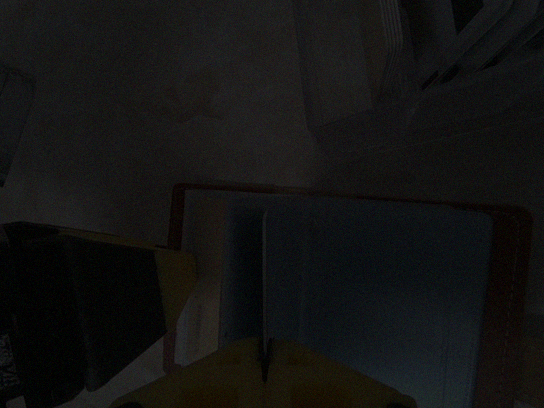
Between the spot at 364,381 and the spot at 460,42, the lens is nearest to the spot at 364,381.
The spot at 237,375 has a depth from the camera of 7.1 centimetres.
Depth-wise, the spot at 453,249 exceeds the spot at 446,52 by 2.8 centimetres.
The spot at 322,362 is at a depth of 7.6 centimetres.
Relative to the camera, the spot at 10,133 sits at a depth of 13.7 centimetres.
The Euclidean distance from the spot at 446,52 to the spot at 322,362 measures 8.3 centimetres.
